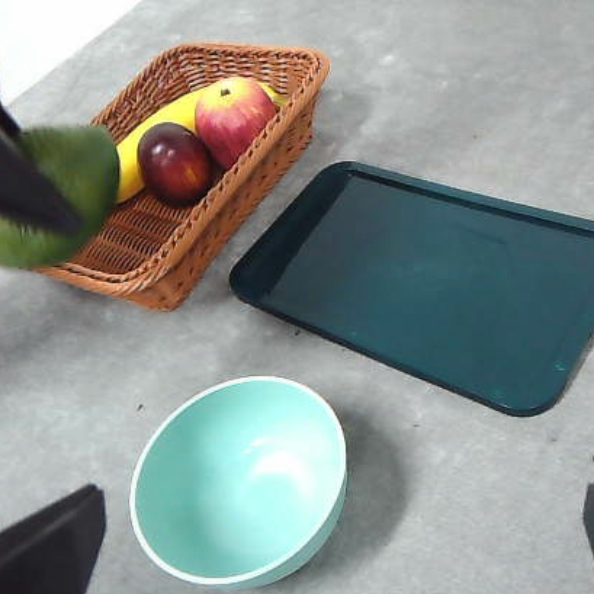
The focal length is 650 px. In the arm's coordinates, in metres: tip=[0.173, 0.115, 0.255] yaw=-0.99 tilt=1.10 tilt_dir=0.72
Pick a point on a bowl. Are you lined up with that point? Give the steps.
Bowl: at (241, 479)
Where the gripper would land if lowered straight down: below the image
Error right in the image: about -0.125 m
Error up in the image: about 0.143 m
Image right, in the arm's axes = (cos(yaw), sin(yaw)) = (cos(-0.99), sin(-0.99)) = (0.549, -0.836)
Image up, in the arm's axes = (-sin(yaw), cos(yaw)) = (0.836, 0.549)
Move = error right * image right + error up * image up = -0.125 * (0.549, -0.836) + 0.143 * (0.836, 0.549) = (0.051, 0.183) m
Target = tip + move = (0.173, 0.115) + (0.051, 0.183) = (0.224, 0.298) m
Length of the move = sqrt(0.051^2 + 0.183^2) = 0.190 m
Lined up (within 0.02 m)? 0.190 >= 0.02, so no
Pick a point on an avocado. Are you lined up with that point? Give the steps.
Avocado: at (86, 161)
Where the gripper would land if lowered straight down: below the image
Error right in the image: about -0.150 m
Error up in the image: about 0.235 m
Image right, in the arm's axes = (cos(yaw), sin(yaw)) = (cos(-0.99), sin(-0.99)) = (0.549, -0.836)
Image up, in the arm's axes = (-sin(yaw), cos(yaw)) = (0.836, 0.549)
Move = error right * image right + error up * image up = -0.150 * (0.549, -0.836) + 0.235 * (0.836, 0.549) = (0.114, 0.254) m
Target = tip + move = (0.173, 0.115) + (0.114, 0.254) = (0.287, 0.369) m
Length of the move = sqrt(0.114^2 + 0.254^2) = 0.278 m
Lined up (within 0.02 m)? 0.278 >= 0.02, so no
